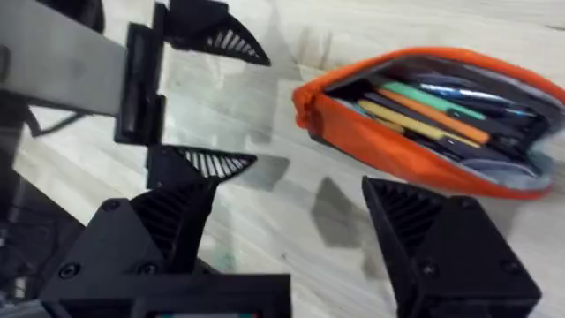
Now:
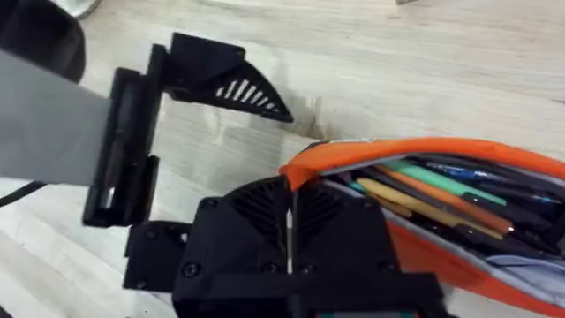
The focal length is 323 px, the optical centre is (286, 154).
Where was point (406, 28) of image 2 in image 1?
out of view
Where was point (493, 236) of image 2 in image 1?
[471, 145]
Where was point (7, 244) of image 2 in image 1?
[74, 169]
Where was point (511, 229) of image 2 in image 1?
[487, 139]
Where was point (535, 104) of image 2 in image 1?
[528, 30]
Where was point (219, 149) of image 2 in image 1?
[242, 84]
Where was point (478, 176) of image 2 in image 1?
[463, 95]
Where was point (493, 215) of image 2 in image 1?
[472, 129]
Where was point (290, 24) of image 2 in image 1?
out of view
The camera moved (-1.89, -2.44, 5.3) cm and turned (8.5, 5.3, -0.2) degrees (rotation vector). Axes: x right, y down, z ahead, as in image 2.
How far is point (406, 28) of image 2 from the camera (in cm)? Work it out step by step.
Same point in image 1: out of view, so can't triangulate
Depth ≈ 32.9 cm
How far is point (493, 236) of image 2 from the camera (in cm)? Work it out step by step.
Same point in image 1: (471, 145)
Lens distortion: small
Without the rotation = (471, 145) rotated by (-8.5, -5.3, 0.2) degrees = (434, 193)
Disparity in x = 434 - 493 = -59 px
Pixels from centre = 434 - 286 = 148 px
Depth = (focal length * move right - pixels from centre * move ahead) / disparity = (323 * (-1.89) - 148 * 5.3) / (-59) = (-610.47 - 784.4) / (-59) = -1394.87 / (-59) = 23.6 cm
